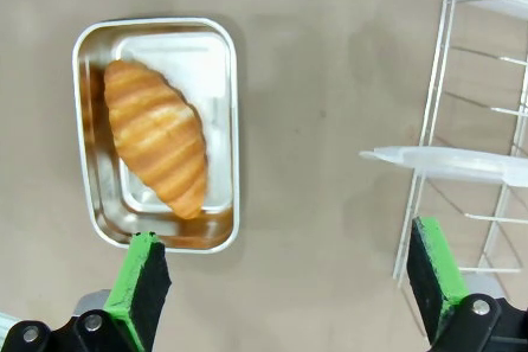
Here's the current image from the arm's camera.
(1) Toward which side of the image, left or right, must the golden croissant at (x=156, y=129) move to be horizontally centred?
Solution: Right
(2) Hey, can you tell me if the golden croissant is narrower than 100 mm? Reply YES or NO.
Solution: YES
